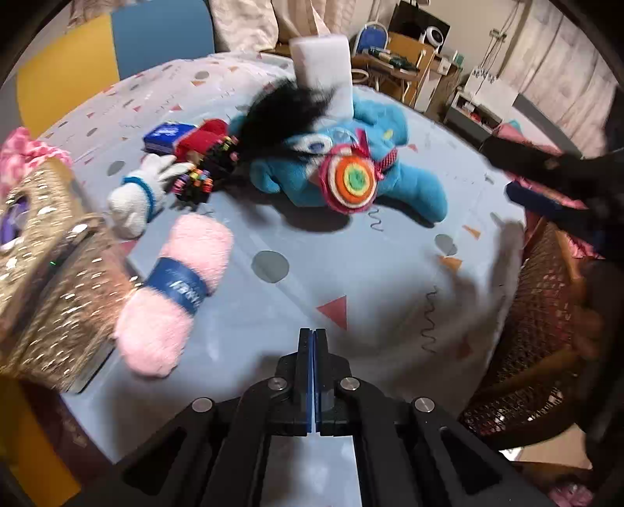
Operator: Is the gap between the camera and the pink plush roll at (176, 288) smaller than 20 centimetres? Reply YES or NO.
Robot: YES
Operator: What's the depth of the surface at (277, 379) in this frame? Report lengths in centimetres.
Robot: 8.2
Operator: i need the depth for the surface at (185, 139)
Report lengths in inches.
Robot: 8.6
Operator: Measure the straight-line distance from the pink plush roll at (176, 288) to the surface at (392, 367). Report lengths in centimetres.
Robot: 15.1
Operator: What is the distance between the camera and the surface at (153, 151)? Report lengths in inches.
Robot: 9.3
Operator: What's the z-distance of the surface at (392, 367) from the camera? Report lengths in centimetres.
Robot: 15.4
